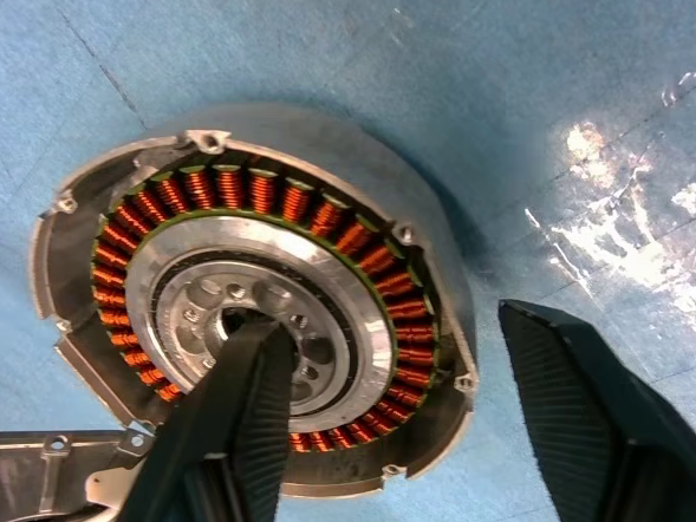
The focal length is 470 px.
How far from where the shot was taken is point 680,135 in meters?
0.084

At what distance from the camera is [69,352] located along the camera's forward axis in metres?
0.110

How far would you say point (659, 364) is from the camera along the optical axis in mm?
111

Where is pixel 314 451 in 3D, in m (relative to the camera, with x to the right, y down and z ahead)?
(-0.008, 0.049, 0.118)

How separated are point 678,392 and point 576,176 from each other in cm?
6.7

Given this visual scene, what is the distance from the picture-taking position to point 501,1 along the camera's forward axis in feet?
0.256

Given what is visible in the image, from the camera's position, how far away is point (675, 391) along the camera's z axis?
0.114m

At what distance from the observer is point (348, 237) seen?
85 mm

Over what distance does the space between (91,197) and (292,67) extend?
5.2cm

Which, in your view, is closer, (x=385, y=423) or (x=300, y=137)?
(x=300, y=137)

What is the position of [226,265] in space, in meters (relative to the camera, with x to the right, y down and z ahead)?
(-0.024, 0.001, 0.094)

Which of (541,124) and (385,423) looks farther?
(385,423)

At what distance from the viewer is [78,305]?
0.361ft

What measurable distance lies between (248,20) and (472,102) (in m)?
0.046

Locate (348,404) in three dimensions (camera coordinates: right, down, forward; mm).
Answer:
(0, 33, 108)

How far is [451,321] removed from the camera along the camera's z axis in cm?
8.7

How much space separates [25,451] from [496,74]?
0.454 ft

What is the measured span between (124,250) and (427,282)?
0.214ft

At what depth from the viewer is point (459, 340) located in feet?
0.291

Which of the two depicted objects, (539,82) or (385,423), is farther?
(385,423)

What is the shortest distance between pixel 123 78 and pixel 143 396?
7.8 centimetres
